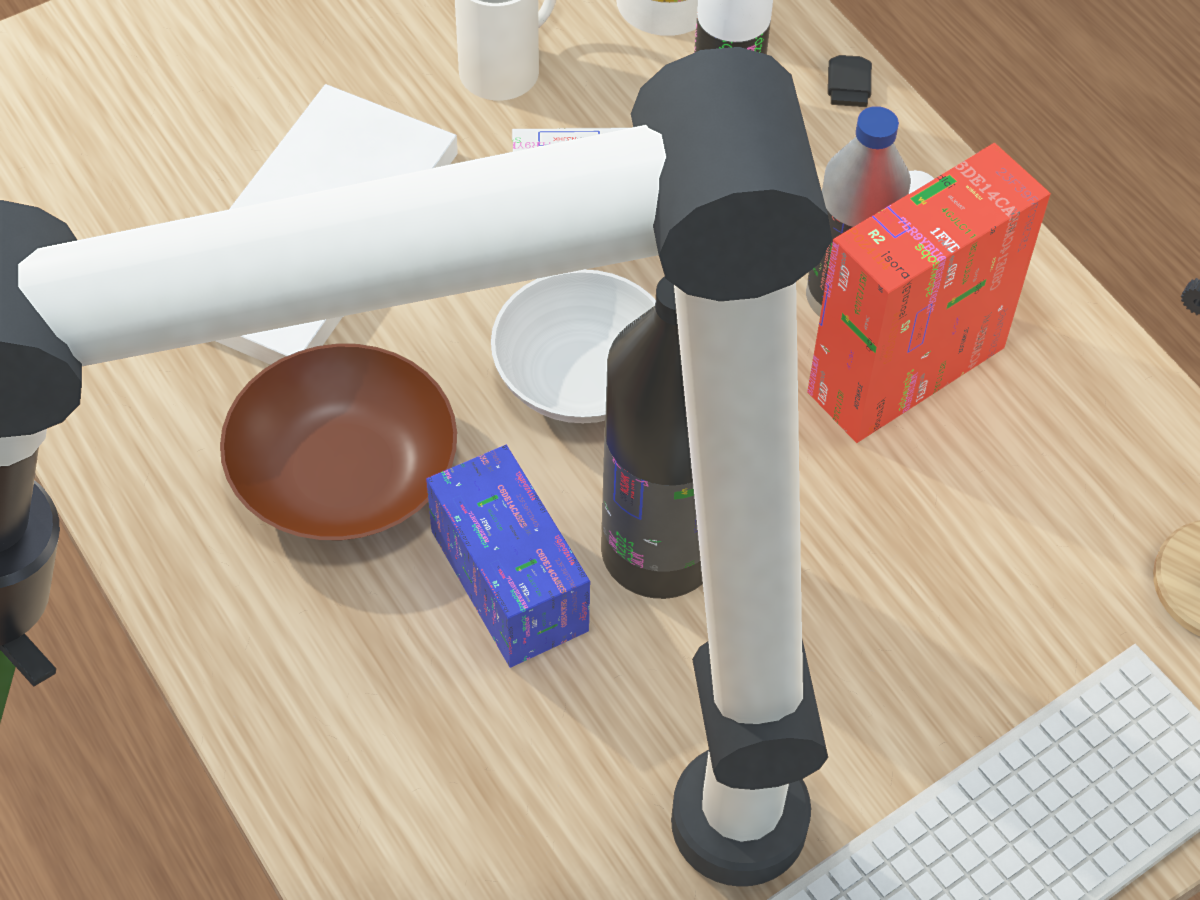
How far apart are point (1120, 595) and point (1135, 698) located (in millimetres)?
95

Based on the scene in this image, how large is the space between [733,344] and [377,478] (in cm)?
70.8

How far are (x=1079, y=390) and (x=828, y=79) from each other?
0.366m

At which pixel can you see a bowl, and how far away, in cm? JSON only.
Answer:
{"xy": [337, 441], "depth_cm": 162.1}

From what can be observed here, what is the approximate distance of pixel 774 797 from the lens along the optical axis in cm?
136.8

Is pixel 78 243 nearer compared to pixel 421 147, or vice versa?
pixel 78 243

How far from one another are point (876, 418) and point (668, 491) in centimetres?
25.6

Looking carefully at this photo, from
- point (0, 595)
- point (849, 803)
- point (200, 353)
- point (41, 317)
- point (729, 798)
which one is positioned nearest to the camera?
point (41, 317)

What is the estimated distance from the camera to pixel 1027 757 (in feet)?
4.825

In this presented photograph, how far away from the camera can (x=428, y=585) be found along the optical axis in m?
1.557

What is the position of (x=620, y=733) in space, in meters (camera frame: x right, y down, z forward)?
(0.014, 0.199, 1.494)

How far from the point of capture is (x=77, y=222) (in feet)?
5.707

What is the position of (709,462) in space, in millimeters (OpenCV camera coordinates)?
(53, 6, 1031)

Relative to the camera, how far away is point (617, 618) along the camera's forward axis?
1.545 metres

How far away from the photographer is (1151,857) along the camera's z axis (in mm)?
1435

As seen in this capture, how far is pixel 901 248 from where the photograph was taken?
149.5 cm

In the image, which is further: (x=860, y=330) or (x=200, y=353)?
(x=200, y=353)

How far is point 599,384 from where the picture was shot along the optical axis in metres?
1.654
